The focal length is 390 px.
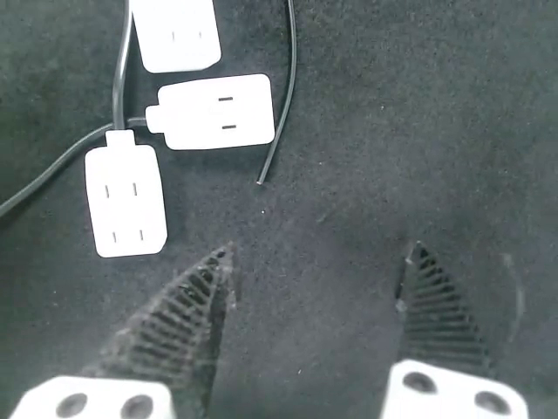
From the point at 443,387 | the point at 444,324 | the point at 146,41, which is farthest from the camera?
the point at 146,41

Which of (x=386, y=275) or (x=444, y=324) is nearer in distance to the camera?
(x=444, y=324)

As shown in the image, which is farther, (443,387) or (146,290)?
(146,290)

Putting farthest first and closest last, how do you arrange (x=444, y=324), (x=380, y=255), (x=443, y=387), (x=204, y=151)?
(x=380, y=255)
(x=204, y=151)
(x=444, y=324)
(x=443, y=387)

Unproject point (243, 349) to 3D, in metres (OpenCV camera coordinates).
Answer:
(-0.017, 0.081, 0.220)

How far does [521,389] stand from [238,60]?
26.3 centimetres

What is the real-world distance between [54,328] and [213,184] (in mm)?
110

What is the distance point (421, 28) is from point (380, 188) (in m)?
0.08

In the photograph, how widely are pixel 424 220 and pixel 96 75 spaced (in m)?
0.18

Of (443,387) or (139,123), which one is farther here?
(139,123)

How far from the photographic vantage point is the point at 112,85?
0.18 metres

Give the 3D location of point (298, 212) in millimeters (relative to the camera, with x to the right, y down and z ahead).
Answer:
(13, 5, 208)

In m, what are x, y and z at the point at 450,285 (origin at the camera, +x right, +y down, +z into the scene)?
(0.048, 0.022, 0.108)

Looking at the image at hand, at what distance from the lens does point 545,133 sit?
21.8 centimetres

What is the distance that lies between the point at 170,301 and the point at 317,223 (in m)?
0.12

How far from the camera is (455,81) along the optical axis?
0.674ft

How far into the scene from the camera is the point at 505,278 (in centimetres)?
23.3

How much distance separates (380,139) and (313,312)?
0.10 metres

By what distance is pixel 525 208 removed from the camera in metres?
0.23

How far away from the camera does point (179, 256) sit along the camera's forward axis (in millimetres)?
204

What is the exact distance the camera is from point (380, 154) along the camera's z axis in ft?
0.68

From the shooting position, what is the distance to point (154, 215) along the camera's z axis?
0.595 ft

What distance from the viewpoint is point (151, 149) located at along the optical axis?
0.593ft
